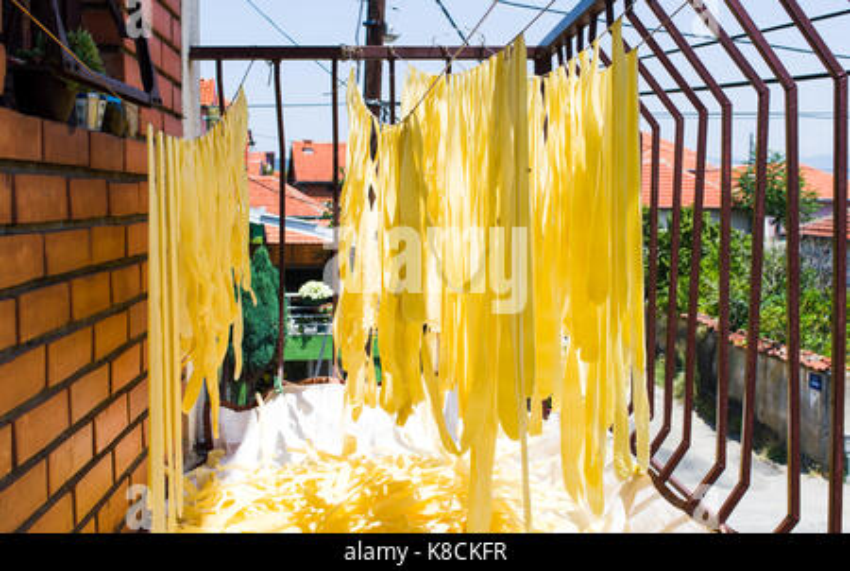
width (the hanging yellow pasta sheet at pixel (193, 286)) ... 22 cm
width (the yellow pasta draped over line at pixel (501, 261)) ... 57 cm
width (the metal pole at pixel (282, 224)) ... 2 cm
the yellow pasta draped over line at pixel (501, 261) len ... 88 cm
